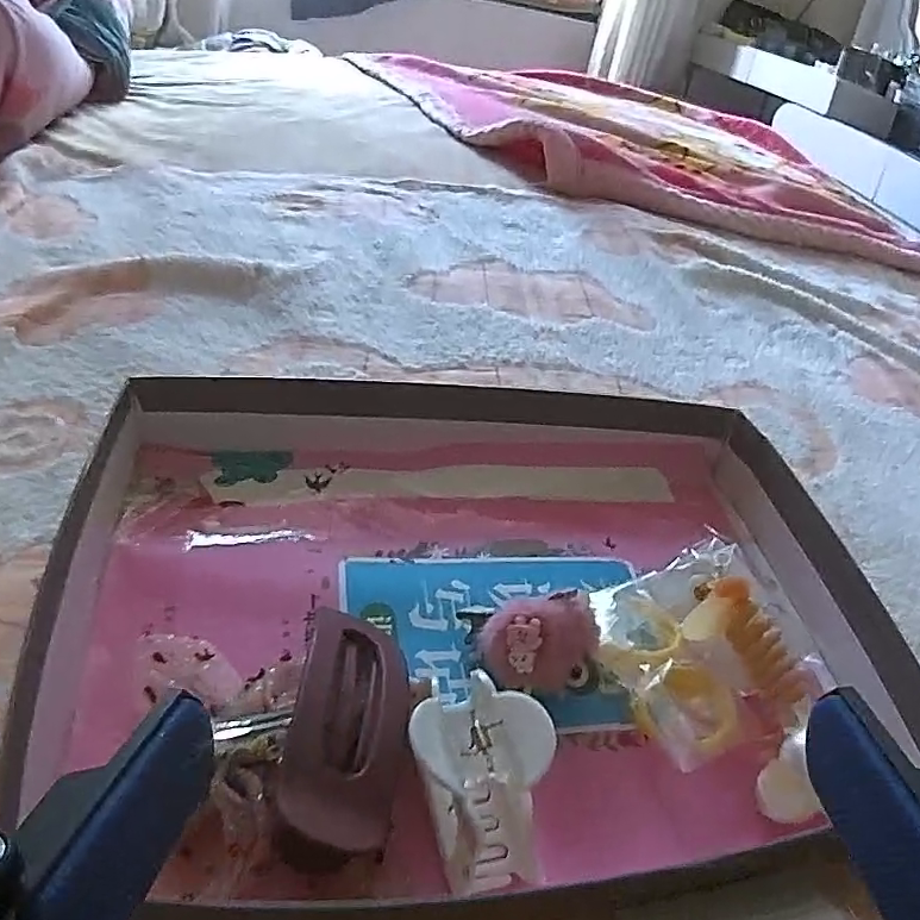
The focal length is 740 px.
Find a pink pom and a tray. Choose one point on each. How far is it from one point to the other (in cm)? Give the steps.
Pink pom: at (536, 645), depth ≈ 22.9 cm
Tray: at (224, 500), depth ≈ 29.4 cm
Offset in the image plane ≈ 13.5 cm
Depth offset = 29.4 − 22.9 = 6.5 cm
Straight-line distance = √(offset in the image plane² + depth offset²) = √(13.5² + 6.5²) = 15.0 cm
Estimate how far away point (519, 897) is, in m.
0.156
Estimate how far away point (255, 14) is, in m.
2.077
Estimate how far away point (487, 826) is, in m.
0.177
